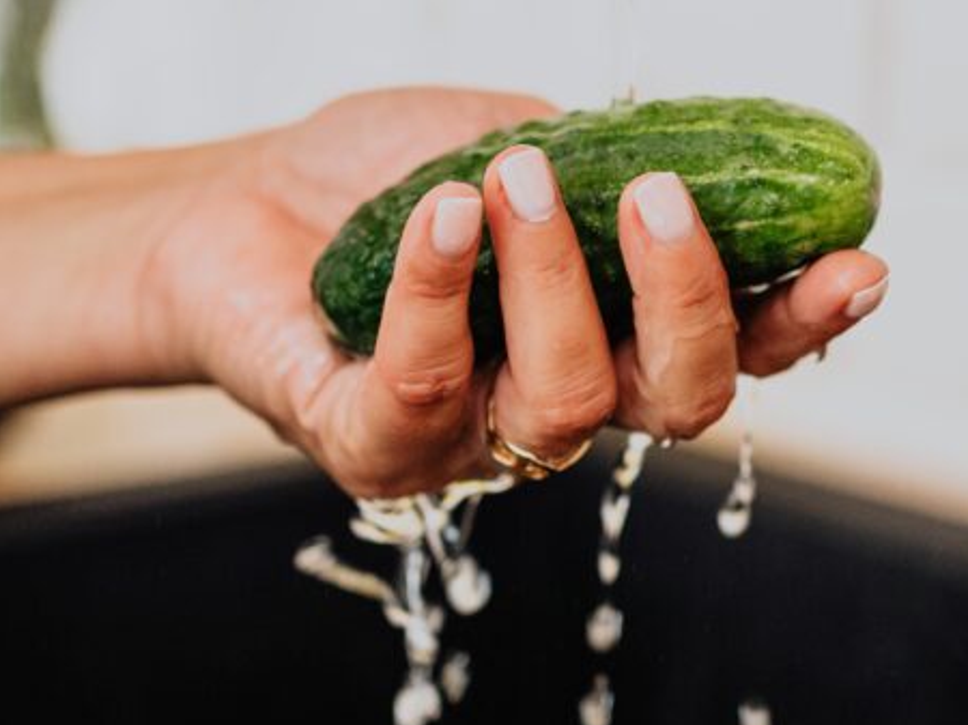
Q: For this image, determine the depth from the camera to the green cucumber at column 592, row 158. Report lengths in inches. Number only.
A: 22.5
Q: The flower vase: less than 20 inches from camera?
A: no
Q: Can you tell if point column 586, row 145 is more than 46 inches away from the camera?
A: no
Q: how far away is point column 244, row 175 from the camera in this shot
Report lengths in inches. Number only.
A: 28.4
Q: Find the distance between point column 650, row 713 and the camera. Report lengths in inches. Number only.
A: 31.8
